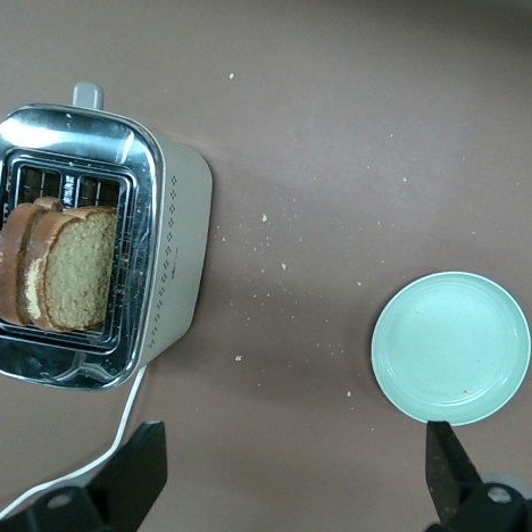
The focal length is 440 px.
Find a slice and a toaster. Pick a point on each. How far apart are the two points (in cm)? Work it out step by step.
Slice: pixel (69, 248), depth ≈ 35.3 cm
Toaster: pixel (77, 154), depth ≈ 37.0 cm
Offset in the image plane ≈ 8.0 cm
Depth offset = 37.0 - 35.3 = 1.7 cm
Total distance = sqrt(offset in the image plane^2 + depth offset^2) = sqrt(8.0^2 + 1.7^2) = 8.2 cm
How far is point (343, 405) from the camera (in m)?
0.580
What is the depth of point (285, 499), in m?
0.596
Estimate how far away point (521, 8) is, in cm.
52.4
